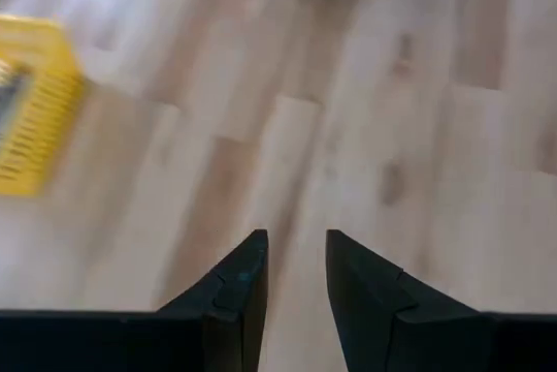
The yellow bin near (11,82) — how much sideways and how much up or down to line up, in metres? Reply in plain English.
Needs 0.262 m to the left and 0.043 m up to point at the yellow bin near (11,82).

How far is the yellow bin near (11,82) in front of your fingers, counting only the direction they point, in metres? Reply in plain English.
About 0.240 m along the axis.

